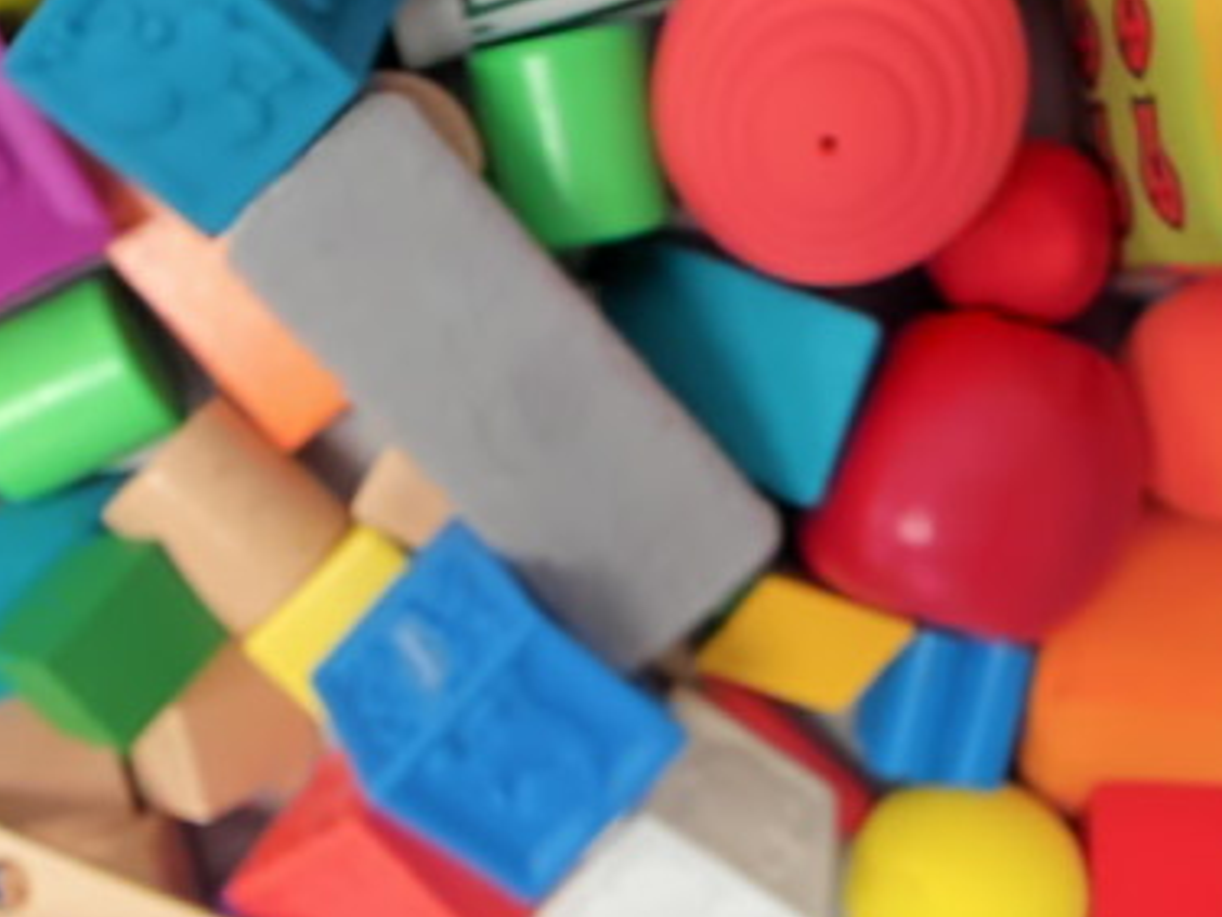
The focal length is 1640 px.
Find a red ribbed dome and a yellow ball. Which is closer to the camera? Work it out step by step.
Red ribbed dome: at (840, 86), depth ~ 32.3 cm
Yellow ball: at (966, 902), depth ~ 40.4 cm
Comparison: 32.3 < 40.4
Closer: red ribbed dome
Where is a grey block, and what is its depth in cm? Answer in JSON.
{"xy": [492, 372], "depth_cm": 34.4}
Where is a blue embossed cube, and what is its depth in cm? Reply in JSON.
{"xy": [492, 713], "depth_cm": 34.0}
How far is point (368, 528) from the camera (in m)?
0.389
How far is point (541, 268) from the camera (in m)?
0.338
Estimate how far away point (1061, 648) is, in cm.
40.1
